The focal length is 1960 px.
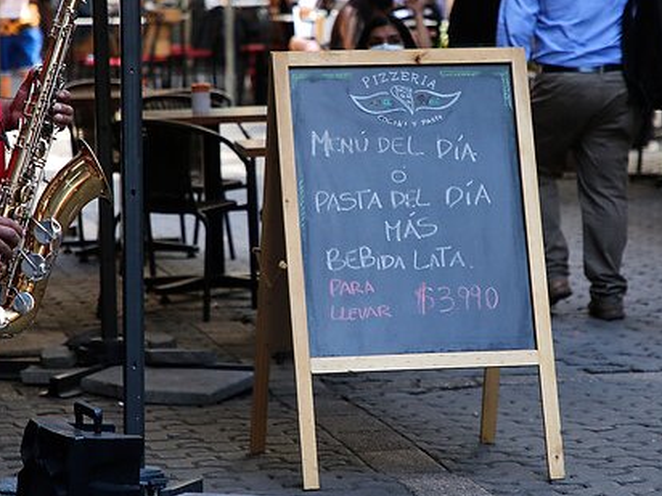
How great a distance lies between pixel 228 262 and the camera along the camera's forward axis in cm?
1132

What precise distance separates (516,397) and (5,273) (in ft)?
11.1

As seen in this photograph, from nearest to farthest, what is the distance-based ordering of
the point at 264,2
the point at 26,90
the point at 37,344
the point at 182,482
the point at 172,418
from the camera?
the point at 26,90 < the point at 182,482 < the point at 172,418 < the point at 37,344 < the point at 264,2

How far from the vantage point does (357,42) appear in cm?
1044

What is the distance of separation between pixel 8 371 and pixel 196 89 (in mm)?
2038

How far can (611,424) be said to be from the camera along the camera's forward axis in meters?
7.14

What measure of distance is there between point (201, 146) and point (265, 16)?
1352 centimetres

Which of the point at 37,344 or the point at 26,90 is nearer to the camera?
the point at 26,90

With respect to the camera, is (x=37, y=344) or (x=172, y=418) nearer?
(x=172, y=418)

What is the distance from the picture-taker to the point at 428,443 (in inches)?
270

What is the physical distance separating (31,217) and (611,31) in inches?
197

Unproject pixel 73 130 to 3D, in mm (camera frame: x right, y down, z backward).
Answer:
(-1361, -619, -10352)

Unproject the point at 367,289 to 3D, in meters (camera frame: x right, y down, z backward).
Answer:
(0.12, 0.13, -6.34)

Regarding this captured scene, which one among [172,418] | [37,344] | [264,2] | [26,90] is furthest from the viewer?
[264,2]

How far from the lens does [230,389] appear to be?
301 inches

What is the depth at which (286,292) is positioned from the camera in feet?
21.5

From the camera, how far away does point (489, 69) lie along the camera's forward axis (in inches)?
260

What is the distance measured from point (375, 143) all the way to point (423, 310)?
58 centimetres

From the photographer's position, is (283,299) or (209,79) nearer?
(283,299)

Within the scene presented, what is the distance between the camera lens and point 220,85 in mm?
22552

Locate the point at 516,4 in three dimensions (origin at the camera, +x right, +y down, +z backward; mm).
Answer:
(881, -1160, -9280)

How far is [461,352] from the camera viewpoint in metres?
6.35

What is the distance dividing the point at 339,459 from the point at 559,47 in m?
3.32
